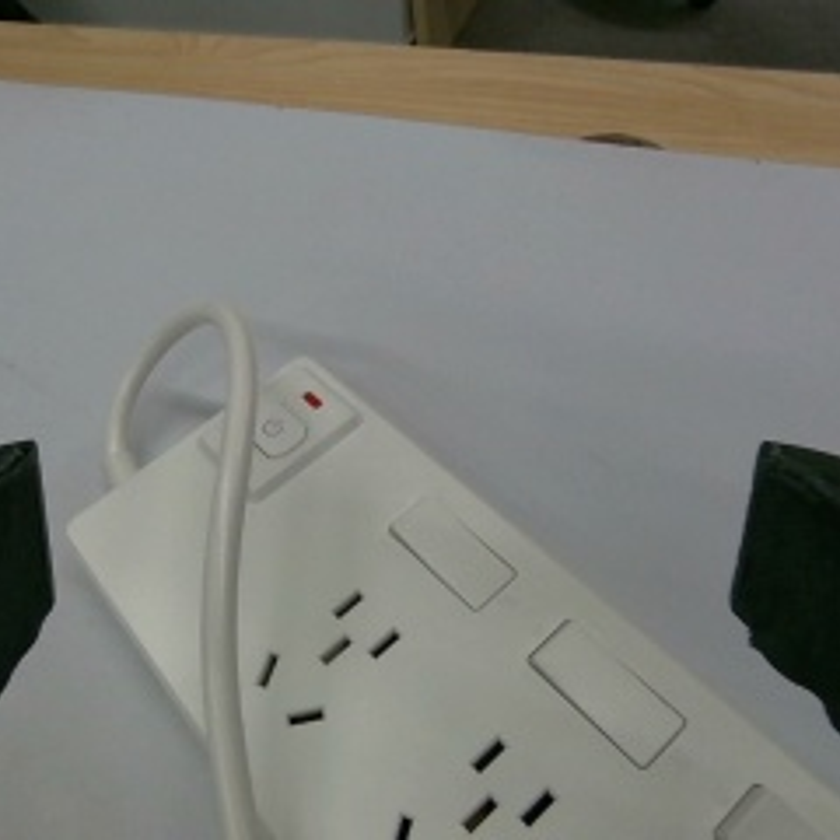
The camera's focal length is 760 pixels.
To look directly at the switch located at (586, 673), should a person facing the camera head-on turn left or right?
Left.
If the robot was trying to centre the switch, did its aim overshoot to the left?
Yes.
